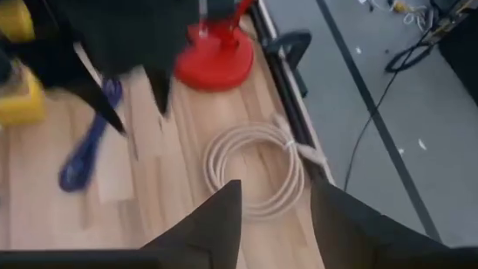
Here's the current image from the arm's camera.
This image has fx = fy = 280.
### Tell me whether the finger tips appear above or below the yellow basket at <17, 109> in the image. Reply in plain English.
In the image, the finger tips are below the yellow basket at <17, 109>.

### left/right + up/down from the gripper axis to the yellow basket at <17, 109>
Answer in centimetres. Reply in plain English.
Aligning the claw with the yellow basket at <17, 109> in the gripper frame takes 28.3 cm left and 2.3 cm down.

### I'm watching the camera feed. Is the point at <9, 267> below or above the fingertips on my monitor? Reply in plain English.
The point at <9, 267> appears below the fingertips in the photo.

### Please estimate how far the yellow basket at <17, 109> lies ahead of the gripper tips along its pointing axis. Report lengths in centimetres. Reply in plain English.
Depth-wise, along the approach, the yellow basket at <17, 109> lies in front of the fingers by 22.0 cm.

